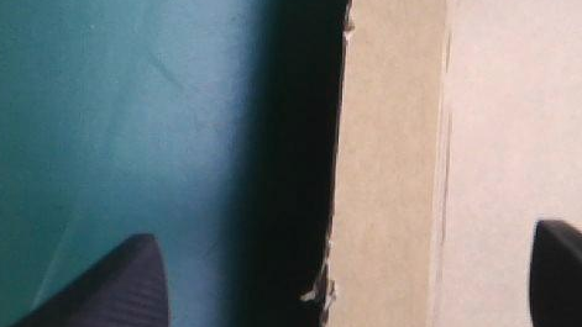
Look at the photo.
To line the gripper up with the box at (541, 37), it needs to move one hundred four millimetres right.
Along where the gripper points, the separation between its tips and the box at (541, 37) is two hundred eight millimetres.
